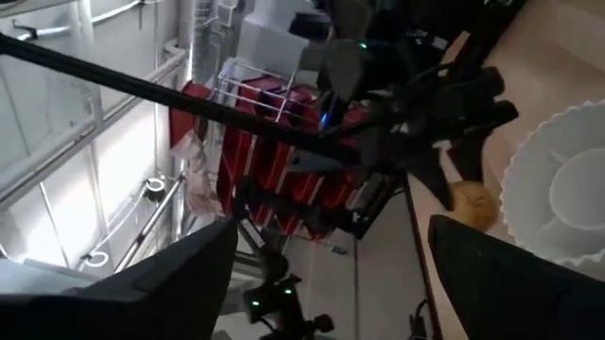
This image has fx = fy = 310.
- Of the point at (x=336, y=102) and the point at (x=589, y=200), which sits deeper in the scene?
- The point at (x=336, y=102).
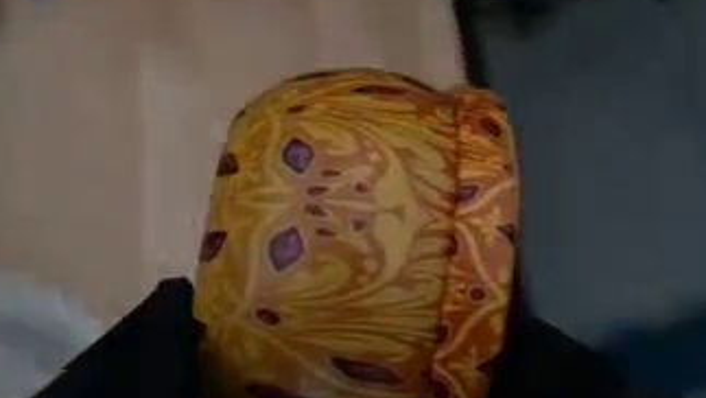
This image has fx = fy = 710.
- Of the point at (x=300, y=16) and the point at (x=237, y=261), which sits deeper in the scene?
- The point at (x=300, y=16).
